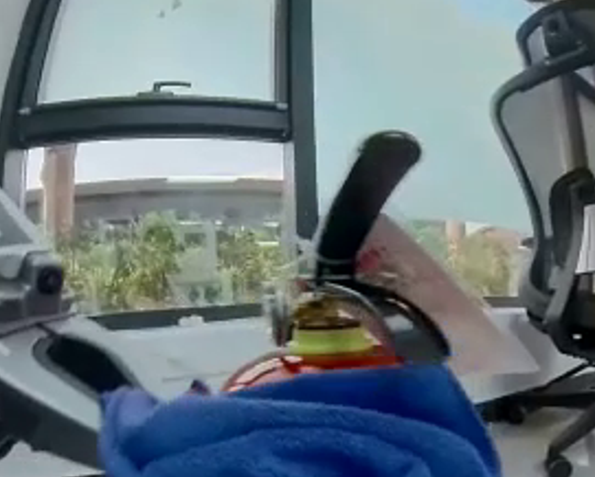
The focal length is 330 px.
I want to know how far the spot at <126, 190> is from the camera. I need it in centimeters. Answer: 106.3 centimeters
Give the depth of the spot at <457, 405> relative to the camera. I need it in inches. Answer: 3.5 inches
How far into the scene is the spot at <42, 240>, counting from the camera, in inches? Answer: 37.8 inches
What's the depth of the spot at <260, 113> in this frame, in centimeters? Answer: 114.3 centimeters
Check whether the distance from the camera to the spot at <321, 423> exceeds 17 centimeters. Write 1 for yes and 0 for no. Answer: 0
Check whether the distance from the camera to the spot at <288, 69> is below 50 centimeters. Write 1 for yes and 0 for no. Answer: 0
